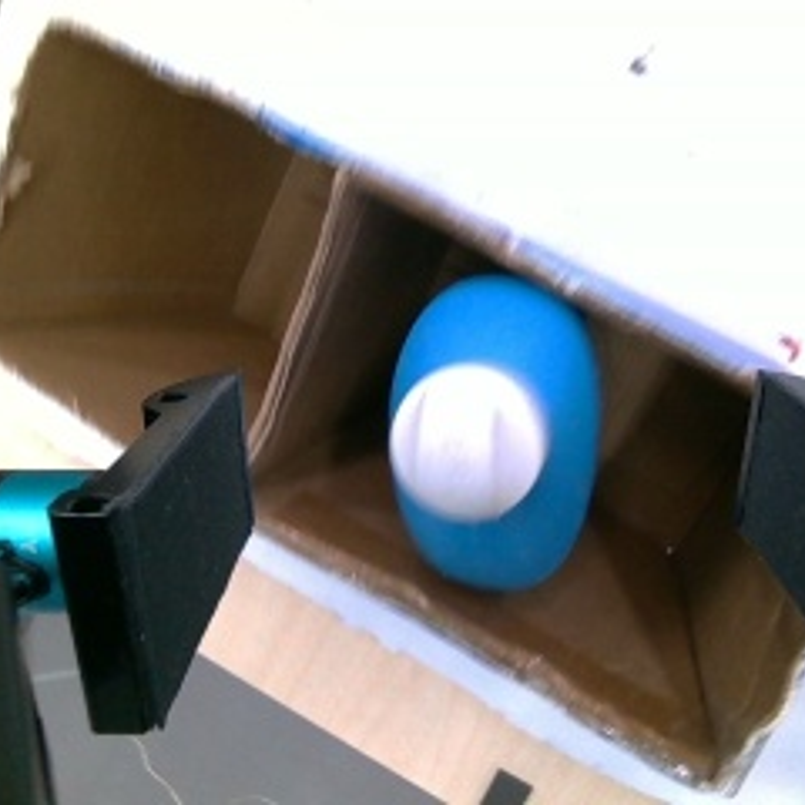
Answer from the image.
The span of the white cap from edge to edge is 0.032 meters.
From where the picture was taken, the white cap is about 0.146 meters away.
